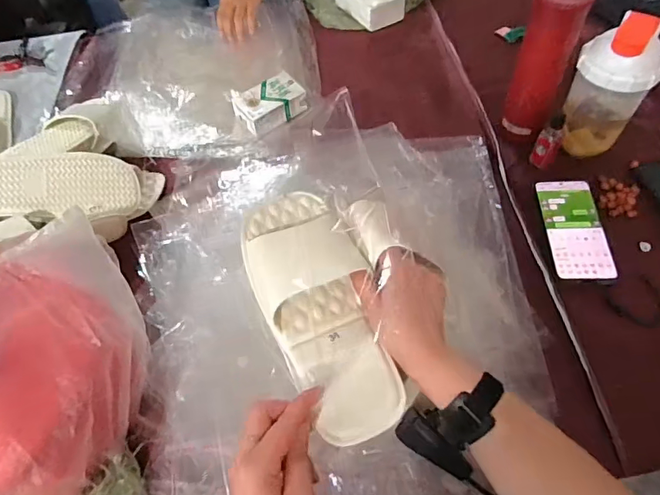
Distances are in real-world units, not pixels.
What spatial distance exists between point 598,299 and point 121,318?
57.1 centimetres

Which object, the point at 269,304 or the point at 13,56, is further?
the point at 13,56

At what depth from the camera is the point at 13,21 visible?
59.03 inches

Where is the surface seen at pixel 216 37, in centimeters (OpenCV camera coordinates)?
(-23.4, -43.4, 93.4)

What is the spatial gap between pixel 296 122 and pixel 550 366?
0.542 meters

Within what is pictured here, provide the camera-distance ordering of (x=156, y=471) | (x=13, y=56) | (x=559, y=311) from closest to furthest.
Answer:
(x=156, y=471) < (x=559, y=311) < (x=13, y=56)

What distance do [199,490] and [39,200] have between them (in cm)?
43.7

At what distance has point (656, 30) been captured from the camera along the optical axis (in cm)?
55.2

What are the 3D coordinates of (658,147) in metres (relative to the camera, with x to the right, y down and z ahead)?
(0.511, -0.156, 0.705)

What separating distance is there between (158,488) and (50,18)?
1.556 metres

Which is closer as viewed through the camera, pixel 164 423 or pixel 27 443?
pixel 27 443

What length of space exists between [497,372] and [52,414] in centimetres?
45.1

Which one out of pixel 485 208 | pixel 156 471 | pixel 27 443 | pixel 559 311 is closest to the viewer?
pixel 27 443

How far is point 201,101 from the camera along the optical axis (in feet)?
2.566

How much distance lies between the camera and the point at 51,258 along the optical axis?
466 mm

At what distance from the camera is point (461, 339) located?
20.59 inches

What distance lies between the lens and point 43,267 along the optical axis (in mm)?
460

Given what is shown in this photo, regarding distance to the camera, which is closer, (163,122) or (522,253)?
(522,253)

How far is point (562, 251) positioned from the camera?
595mm

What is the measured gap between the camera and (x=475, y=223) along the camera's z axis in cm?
62.0

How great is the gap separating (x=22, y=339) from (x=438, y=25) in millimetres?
897

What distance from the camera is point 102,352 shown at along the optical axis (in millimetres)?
449

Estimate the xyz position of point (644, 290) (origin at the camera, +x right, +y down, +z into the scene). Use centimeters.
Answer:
(39.8, 5.5, 57.3)
